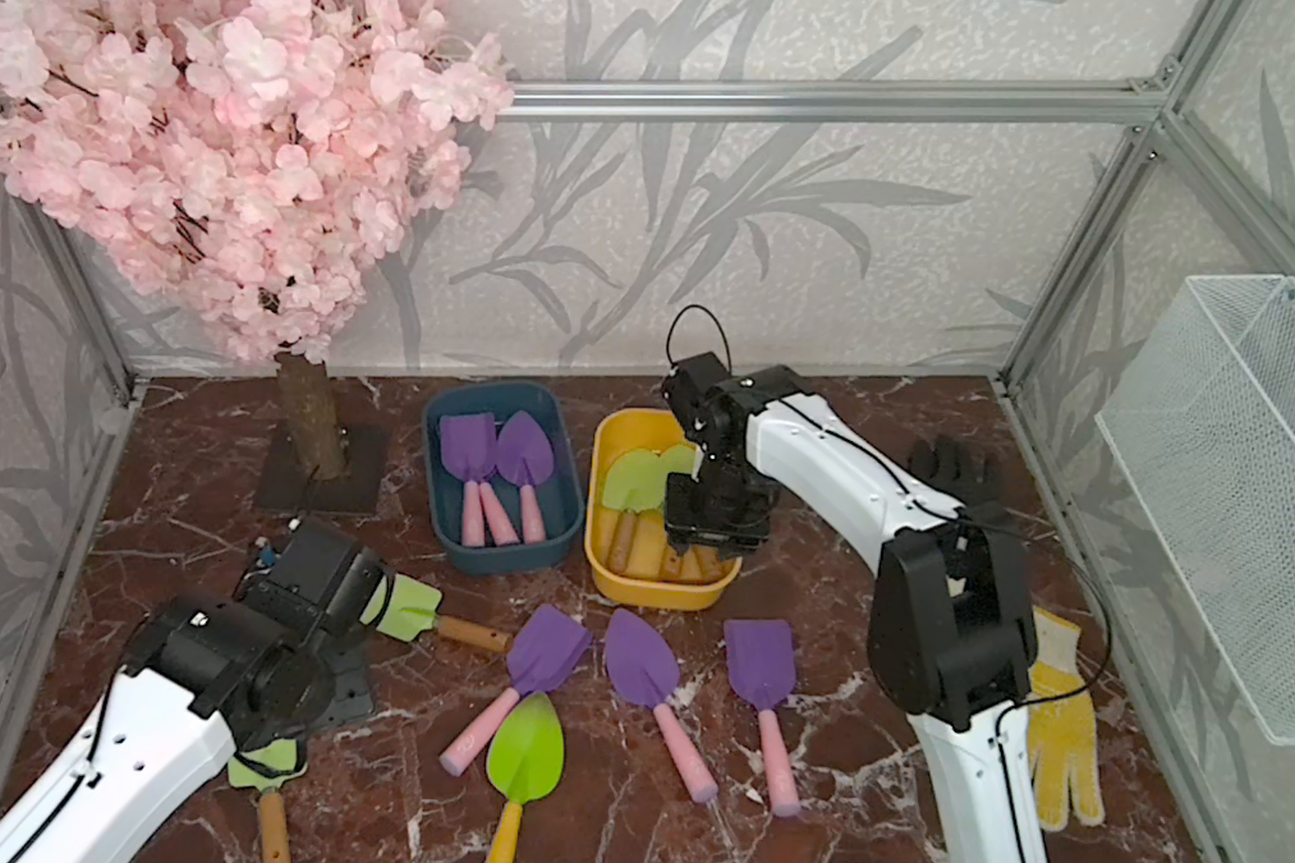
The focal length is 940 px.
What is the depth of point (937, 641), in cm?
60.4
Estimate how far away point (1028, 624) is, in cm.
62.0
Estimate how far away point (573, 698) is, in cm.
94.7
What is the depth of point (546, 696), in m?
0.932
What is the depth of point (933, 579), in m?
0.599
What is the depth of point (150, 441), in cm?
116.9
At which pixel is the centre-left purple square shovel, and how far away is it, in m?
(477, 471), 1.116 m
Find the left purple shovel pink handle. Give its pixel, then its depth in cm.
(467, 443), 113.4 cm
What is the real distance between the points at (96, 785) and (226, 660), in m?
0.084
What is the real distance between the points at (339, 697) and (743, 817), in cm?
41.8
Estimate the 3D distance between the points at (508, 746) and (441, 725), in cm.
7.2
